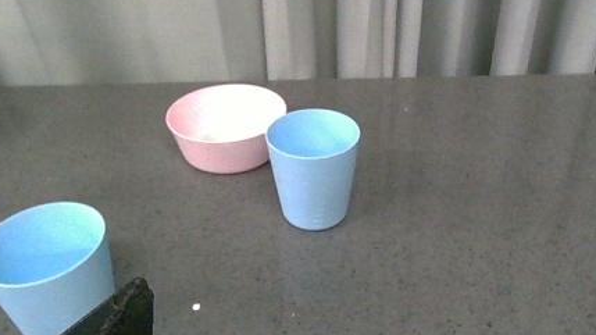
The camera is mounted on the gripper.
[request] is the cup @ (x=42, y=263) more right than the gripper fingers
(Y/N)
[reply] N
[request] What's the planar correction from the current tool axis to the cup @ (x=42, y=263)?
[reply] 21.0 cm to the left, 17.8 cm down
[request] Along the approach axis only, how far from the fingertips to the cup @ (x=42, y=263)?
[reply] 21.8 cm
